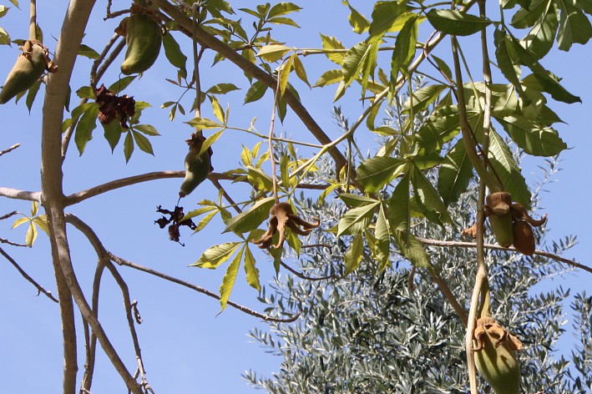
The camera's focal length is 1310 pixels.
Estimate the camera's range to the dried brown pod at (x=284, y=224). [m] 1.62
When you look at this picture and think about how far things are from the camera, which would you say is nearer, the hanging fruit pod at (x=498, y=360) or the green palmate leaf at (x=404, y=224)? hanging fruit pod
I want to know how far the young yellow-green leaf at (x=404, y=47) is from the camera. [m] 1.57
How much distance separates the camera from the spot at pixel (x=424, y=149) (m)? 1.69
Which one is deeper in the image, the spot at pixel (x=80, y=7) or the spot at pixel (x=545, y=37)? spot at pixel (x=80, y=7)
